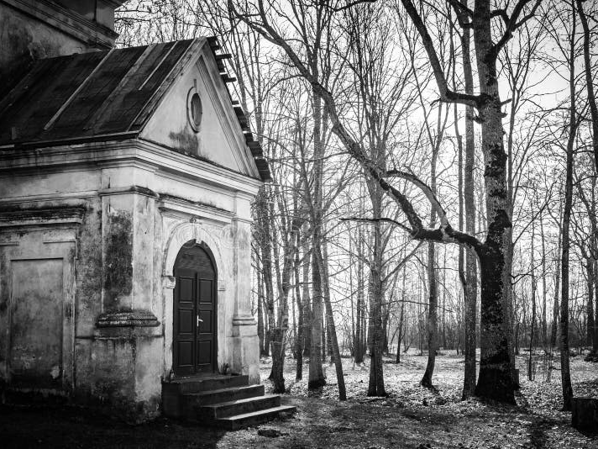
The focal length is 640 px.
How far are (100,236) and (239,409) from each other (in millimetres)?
4229

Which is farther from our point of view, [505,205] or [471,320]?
[471,320]

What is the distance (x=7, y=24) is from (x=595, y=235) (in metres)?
25.2

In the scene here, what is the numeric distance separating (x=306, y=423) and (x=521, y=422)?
13.3 ft

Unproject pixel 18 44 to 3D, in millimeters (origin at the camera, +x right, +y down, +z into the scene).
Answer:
(-6384, -4094, 14574)

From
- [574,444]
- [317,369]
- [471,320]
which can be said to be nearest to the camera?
[574,444]

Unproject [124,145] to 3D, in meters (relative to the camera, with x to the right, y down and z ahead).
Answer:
(-3.12, -1.42, 11.46)

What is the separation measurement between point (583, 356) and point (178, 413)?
1026 inches

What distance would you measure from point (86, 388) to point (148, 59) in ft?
22.6

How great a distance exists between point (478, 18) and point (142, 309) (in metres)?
9.89

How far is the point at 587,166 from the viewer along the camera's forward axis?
26360mm

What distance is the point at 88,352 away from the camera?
11.6 metres

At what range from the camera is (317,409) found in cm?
1436

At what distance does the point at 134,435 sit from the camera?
10318 millimetres

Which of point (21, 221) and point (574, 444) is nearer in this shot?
point (574, 444)

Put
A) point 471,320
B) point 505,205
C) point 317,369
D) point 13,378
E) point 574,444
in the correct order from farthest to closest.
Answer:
1. point 317,369
2. point 471,320
3. point 505,205
4. point 13,378
5. point 574,444

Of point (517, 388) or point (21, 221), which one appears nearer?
point (21, 221)

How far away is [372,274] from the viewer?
18.8m

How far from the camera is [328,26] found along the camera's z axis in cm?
1667

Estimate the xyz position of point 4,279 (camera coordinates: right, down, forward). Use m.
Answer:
(-5.71, 1.07, 12.44)

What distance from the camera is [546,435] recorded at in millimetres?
10772

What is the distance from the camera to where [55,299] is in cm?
1210

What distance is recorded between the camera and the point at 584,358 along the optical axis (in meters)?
29.6
